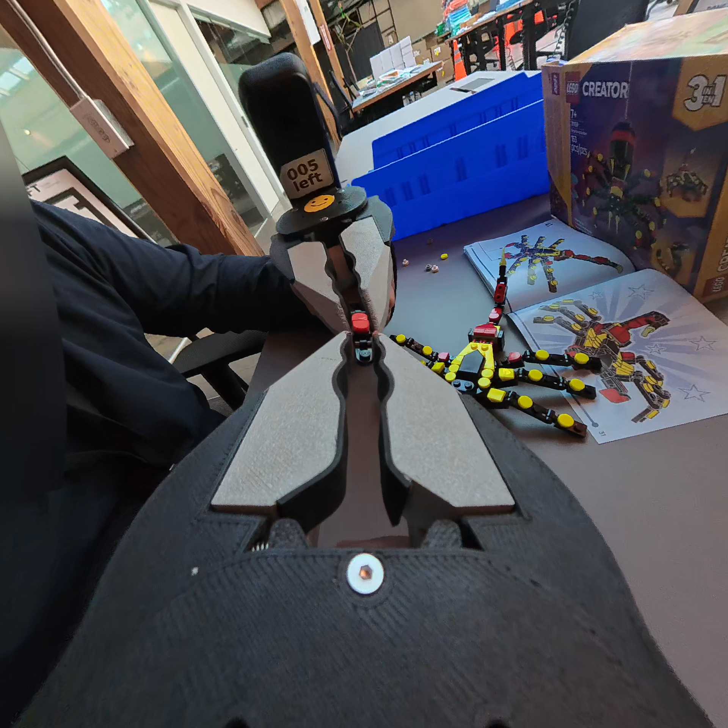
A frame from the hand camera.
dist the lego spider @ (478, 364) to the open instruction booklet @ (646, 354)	4 inches.
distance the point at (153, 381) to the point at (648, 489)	17 inches.
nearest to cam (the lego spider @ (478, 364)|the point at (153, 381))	The lego spider @ (478, 364).
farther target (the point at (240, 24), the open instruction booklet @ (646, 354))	The point at (240, 24).
